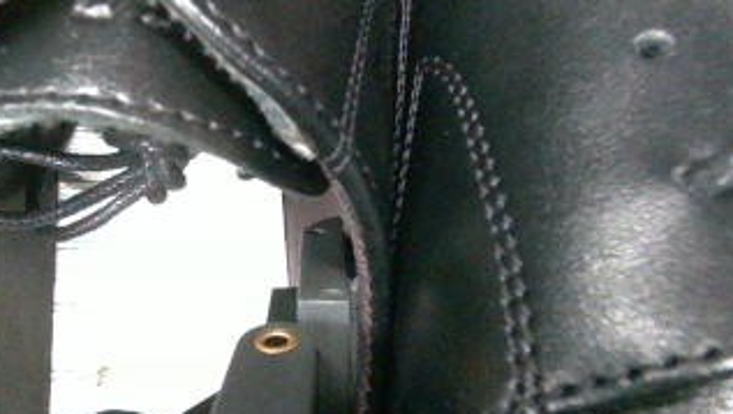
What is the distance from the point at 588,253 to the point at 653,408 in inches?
0.63

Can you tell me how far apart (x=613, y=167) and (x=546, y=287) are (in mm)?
16

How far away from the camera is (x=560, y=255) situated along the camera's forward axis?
0.057 metres

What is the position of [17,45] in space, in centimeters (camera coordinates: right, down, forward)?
(-4.0, -1.8, 5.4)

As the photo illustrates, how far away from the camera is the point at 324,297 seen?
86 millimetres

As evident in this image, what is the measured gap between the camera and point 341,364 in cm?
8.6

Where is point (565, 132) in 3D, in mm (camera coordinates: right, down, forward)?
(23, -9, 62)

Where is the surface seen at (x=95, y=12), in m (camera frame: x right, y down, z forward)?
(-0.031, -0.022, 0.055)

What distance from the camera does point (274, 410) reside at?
63mm

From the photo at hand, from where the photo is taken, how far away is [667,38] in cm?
6.0

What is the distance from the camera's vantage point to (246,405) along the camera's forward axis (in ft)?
0.208

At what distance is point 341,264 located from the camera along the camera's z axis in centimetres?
9.6

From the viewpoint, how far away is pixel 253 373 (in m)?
0.069

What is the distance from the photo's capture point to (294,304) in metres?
0.094
